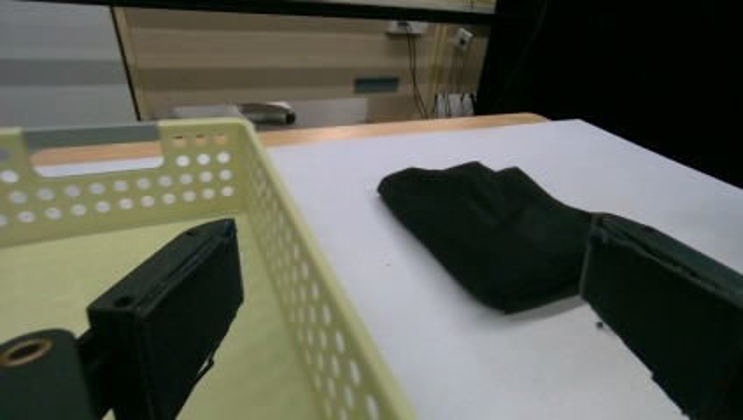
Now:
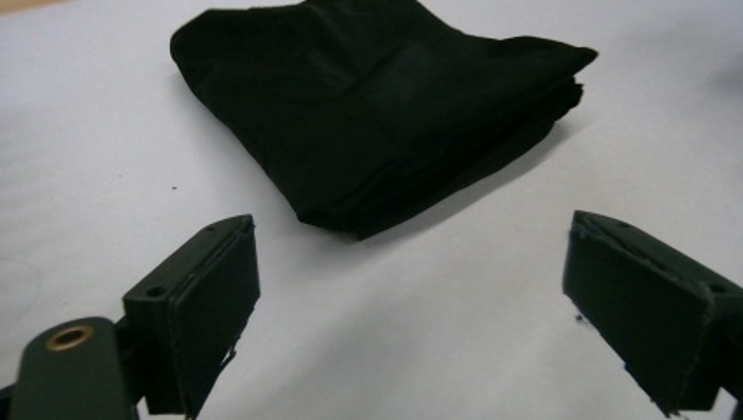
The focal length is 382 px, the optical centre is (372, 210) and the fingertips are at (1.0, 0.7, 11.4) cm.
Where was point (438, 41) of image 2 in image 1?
[548, 206]
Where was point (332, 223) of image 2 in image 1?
[493, 300]
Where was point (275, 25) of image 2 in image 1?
[448, 181]
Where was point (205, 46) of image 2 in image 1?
[407, 186]
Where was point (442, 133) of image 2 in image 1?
[564, 259]
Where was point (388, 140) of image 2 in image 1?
[534, 257]
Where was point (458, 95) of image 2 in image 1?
[569, 240]
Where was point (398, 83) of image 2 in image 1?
[530, 227]
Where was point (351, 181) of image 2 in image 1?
[514, 275]
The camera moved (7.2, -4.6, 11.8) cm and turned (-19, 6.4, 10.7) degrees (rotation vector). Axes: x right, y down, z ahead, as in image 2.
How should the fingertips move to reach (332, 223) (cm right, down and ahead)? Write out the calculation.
Match in image 1: (493, 300)
Lens distortion: small
With the camera's turn undone = (493, 300) rotated by (19, -6.4, -10.7) degrees = (448, 152)
Disparity in x = 448 - 332 = 116 px
Pixels from centre = 448 - 372 = 76 px
Depth = (focal length * move right - pixels from centre * move ahead) / disparity = (382 * 7.2 - 76 * 11.8) / 116 = (2750.4 - 896.8) / 116 = 1853.6 / 116 = 16.0 cm
Right of the camera = (x - centre x) * depth / focal length = (332 - 372) * 16.0 / 382 = -1.7 cm
Down from the camera = (y - centre y) * depth / focal length = (223 - 210) * 16.0 / 382 = 0.5 cm
Offset = (right, down, depth) - fingertips = (-1.7, 0.5, 16.0) - (1.0, 0.7, 11.4) = (-2.7, -0.2, 4.6) cm
Between the fingers? no
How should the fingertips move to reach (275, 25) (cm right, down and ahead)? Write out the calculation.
Match in image 1: (448, 181)
Lens distortion: small
With the camera's turn undone = (448, 181) rotated by (19, -6.4, -10.7) degrees = (389, 36)
Disparity in x = 389 - 275 = 114 px
Pixels from centre = 389 - 372 = 17 px
Depth = (focal length * move right - pixels from centre * move ahead) / disparity = (382 * 7.2 - 17 * 11.8) / 114 = (2750.4 - 200.6) / 114 = 2549.8 / 114 = 22.4 cm
Right of the camera ~ -5.7 cm
Down from the camera ~ -11.0 cm
Offset = (right, down, depth) - fingertips = (-5.7, -11.0, 22.4) - (1.0, 0.7, 11.4) = (-6.7, -11.7, 11.0) cm
Between the fingers? no
